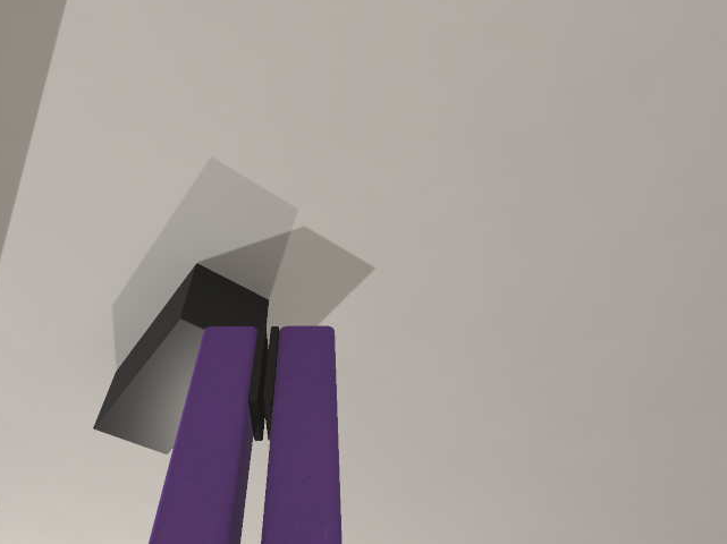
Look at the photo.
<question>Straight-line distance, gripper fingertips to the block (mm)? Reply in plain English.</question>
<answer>The gap is 165 millimeters.</answer>
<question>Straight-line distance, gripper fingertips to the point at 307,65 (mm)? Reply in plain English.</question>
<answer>The gap is 141 millimeters.</answer>
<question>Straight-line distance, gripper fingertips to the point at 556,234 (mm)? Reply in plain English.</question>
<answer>The gap is 206 millimeters.</answer>
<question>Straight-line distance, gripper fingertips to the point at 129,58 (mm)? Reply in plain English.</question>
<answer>The gap is 155 millimeters.</answer>
